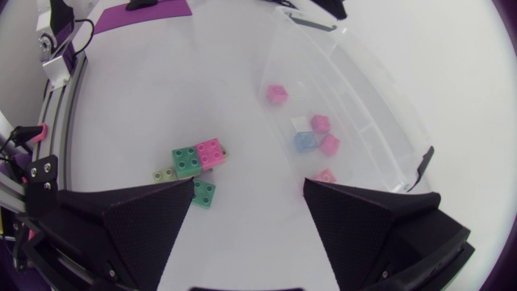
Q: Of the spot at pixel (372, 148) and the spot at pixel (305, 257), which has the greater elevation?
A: spot at pixel (372, 148)
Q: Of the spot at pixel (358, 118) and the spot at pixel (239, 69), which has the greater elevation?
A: spot at pixel (358, 118)
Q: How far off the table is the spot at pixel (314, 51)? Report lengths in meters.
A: 0.172
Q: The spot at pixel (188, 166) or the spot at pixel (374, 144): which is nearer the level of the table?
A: spot at pixel (188, 166)
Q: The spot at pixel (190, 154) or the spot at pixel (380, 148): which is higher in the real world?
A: spot at pixel (380, 148)
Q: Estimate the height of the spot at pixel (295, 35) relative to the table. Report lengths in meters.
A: 0.171
